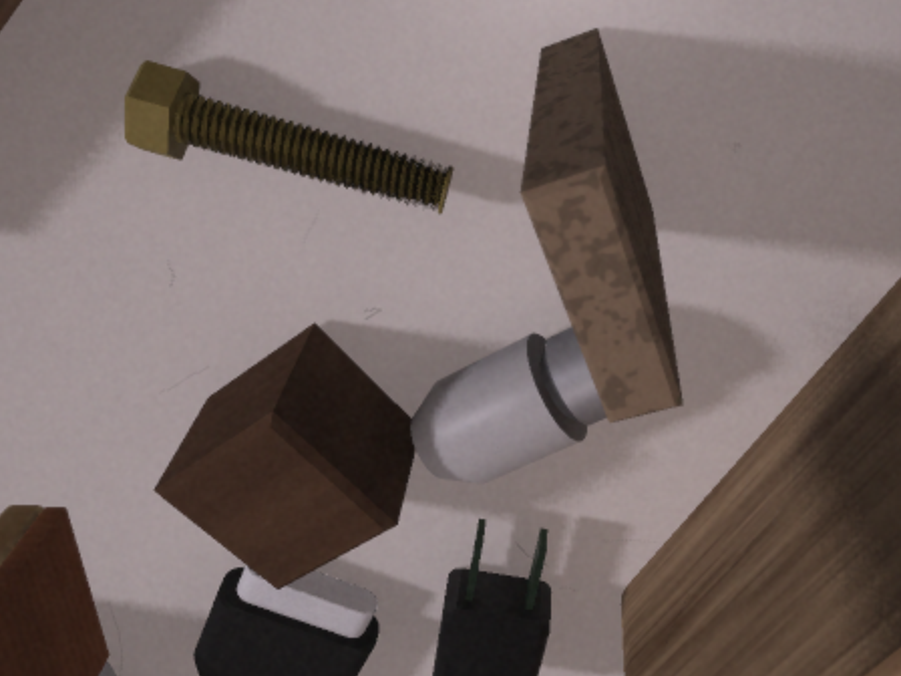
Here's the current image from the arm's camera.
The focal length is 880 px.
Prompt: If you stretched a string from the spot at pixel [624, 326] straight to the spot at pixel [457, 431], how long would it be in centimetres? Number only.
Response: 6

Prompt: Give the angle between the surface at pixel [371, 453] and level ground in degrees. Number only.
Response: 90

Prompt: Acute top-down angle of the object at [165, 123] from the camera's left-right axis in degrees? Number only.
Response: 13

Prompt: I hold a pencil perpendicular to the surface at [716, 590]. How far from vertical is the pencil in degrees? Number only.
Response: 90

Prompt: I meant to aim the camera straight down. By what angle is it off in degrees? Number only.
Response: 33

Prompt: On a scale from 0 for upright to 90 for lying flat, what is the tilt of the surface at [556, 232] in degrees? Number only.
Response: 89

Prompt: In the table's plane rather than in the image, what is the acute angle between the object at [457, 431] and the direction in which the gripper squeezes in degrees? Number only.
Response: 32

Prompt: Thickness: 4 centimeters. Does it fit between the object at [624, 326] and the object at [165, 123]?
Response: No

